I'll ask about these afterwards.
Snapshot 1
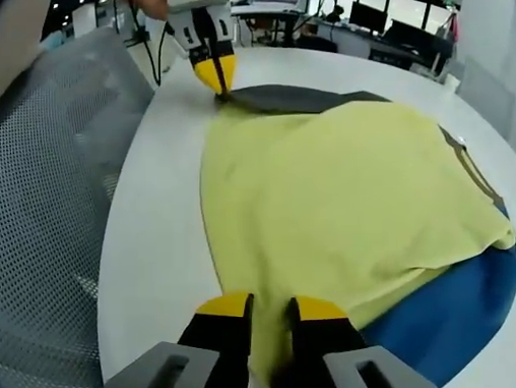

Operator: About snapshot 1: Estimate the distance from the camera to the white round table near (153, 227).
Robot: ~151 millimetres
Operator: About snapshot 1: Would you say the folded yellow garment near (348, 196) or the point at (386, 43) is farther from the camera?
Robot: the point at (386, 43)
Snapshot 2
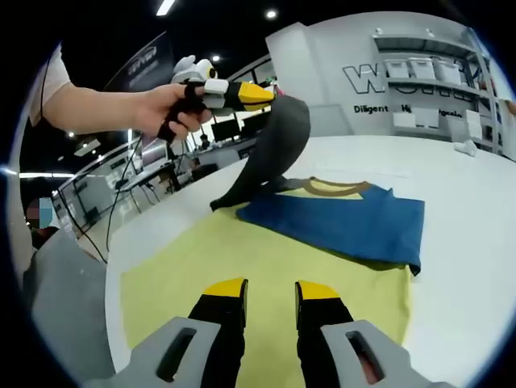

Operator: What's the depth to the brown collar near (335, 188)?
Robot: ~311 millimetres
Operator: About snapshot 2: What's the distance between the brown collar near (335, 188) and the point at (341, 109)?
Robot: ~1194 millimetres
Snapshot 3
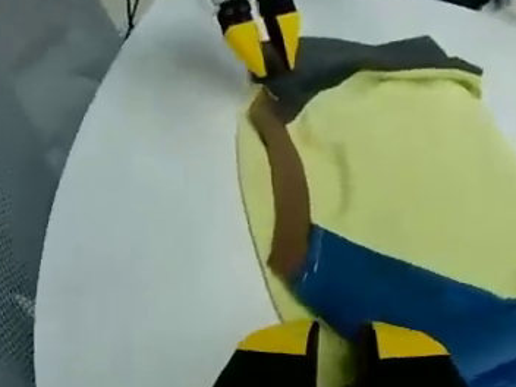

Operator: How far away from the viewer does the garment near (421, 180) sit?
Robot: ~190 millimetres
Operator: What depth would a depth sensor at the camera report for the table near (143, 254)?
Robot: ~165 millimetres
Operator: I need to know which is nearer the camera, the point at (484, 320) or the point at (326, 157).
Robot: the point at (484, 320)
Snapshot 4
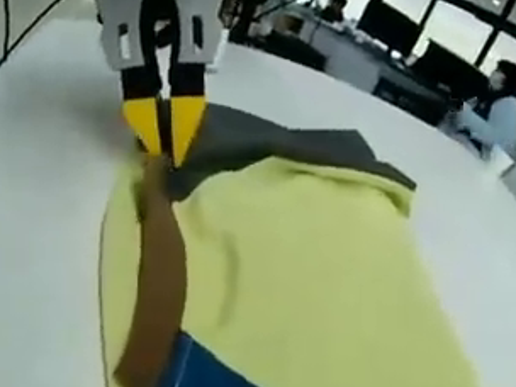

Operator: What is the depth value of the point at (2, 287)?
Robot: ~126 millimetres
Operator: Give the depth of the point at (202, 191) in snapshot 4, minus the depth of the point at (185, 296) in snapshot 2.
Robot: 60 millimetres
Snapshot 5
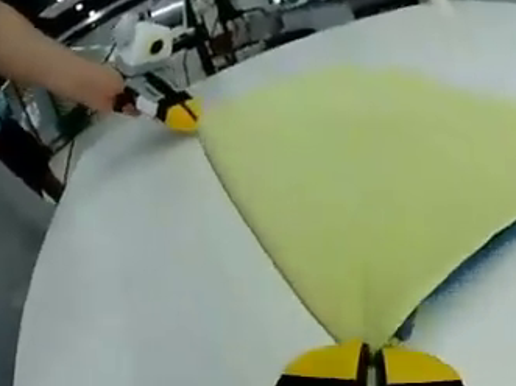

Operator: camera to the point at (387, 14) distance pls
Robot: ~777 millimetres
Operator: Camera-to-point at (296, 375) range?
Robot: ~84 millimetres
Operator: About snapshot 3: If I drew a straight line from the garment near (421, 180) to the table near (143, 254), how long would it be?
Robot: ~183 millimetres
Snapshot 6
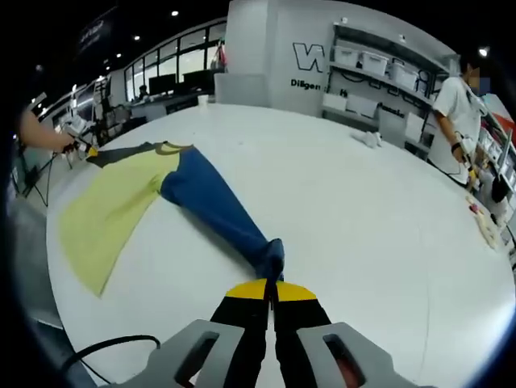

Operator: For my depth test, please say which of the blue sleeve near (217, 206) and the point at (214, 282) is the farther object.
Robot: the blue sleeve near (217, 206)
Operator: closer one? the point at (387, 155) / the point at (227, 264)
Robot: the point at (227, 264)
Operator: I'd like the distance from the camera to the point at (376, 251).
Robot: ~218 millimetres
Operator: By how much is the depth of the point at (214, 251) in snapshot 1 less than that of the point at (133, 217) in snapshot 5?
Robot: 169 millimetres
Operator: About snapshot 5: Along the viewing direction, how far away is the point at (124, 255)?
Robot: ~261 millimetres
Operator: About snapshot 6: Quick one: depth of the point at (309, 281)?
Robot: ~184 millimetres
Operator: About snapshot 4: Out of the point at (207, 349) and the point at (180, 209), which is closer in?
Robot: the point at (207, 349)
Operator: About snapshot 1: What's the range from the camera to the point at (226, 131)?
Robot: ~228 millimetres
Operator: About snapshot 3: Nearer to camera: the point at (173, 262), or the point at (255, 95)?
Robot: the point at (173, 262)
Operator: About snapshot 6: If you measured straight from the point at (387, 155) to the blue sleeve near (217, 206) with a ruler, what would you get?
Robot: ~664 millimetres
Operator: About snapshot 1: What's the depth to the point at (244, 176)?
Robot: ~184 millimetres
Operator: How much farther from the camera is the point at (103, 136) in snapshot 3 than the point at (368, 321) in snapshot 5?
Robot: 105 millimetres
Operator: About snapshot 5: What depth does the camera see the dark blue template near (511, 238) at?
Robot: ~122 millimetres
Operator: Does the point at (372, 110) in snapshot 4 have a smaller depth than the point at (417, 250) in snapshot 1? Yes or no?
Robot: no
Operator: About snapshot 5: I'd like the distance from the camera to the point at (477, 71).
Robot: ~289 millimetres
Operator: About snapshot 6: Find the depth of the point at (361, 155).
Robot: ~491 millimetres
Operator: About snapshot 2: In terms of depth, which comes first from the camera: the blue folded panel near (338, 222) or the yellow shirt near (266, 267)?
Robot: the yellow shirt
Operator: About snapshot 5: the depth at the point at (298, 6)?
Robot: ~2436 millimetres
